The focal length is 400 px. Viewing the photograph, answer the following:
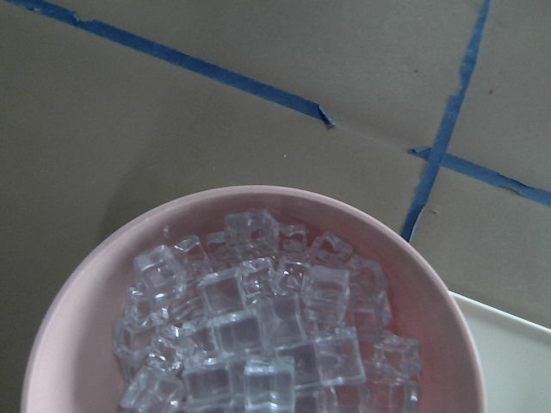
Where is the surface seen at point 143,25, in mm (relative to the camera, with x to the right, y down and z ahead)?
(-94, -128, 282)

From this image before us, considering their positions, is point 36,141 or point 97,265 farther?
point 36,141

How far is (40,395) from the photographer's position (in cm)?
17.6

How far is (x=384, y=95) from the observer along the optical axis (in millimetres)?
284

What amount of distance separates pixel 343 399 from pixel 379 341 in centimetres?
3.7

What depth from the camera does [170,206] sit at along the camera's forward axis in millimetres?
177

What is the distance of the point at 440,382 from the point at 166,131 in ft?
0.748

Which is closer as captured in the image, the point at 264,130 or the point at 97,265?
the point at 97,265

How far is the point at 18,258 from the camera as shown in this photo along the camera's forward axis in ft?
0.900

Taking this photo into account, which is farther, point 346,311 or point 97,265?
point 346,311

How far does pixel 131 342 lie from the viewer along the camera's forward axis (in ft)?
0.720

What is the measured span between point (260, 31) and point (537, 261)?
0.257m

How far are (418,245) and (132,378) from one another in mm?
203

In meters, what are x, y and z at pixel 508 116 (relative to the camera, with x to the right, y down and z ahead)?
(0.167, -0.064, 0.286)

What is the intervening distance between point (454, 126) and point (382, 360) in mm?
171

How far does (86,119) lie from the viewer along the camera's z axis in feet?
0.915

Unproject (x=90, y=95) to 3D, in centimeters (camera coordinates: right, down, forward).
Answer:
(-13.0, -7.7, 27.9)

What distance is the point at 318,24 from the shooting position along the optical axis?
11.22 inches

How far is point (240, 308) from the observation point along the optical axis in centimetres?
21.5

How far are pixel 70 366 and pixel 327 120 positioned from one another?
21.4 cm

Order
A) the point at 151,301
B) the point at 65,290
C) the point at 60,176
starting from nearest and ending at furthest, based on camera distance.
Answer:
the point at 65,290 → the point at 151,301 → the point at 60,176

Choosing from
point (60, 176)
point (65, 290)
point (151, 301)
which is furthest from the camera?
point (60, 176)

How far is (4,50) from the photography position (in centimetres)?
27.9
